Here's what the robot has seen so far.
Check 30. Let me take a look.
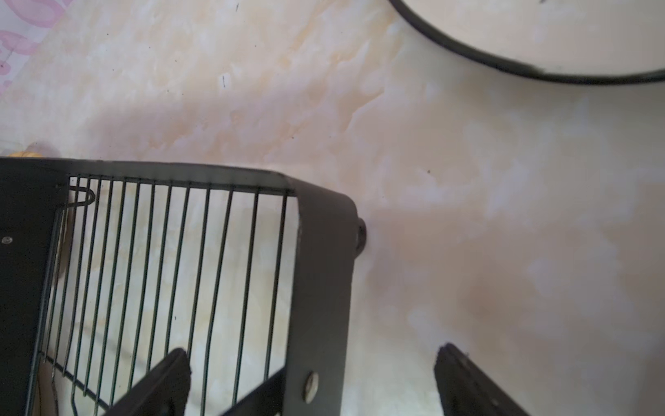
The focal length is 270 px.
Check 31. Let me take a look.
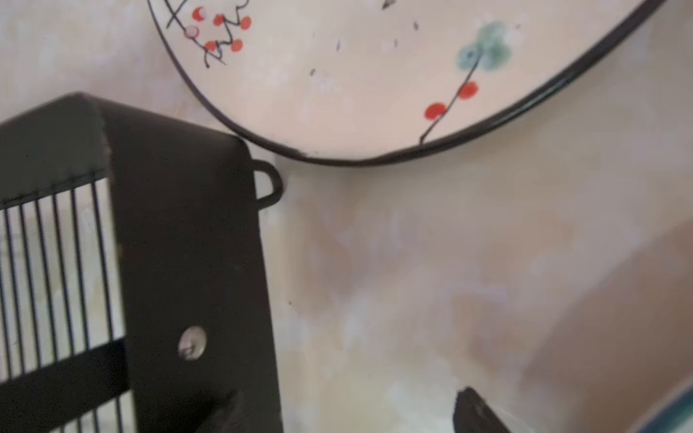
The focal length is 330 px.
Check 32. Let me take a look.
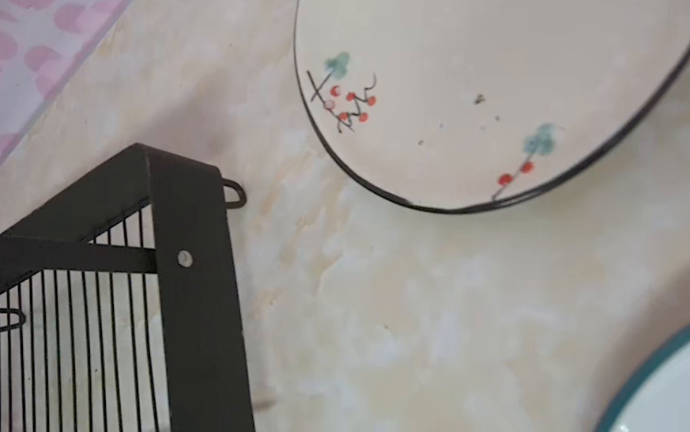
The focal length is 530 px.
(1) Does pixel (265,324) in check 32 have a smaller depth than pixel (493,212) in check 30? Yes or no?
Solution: No.
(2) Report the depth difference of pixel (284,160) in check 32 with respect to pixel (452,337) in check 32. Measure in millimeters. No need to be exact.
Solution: 76 mm.
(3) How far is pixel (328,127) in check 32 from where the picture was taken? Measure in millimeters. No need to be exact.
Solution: 272 mm.
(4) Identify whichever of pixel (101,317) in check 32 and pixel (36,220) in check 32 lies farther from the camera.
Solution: Pixel (101,317) in check 32.
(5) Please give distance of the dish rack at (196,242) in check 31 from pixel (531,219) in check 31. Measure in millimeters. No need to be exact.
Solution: 99 mm.
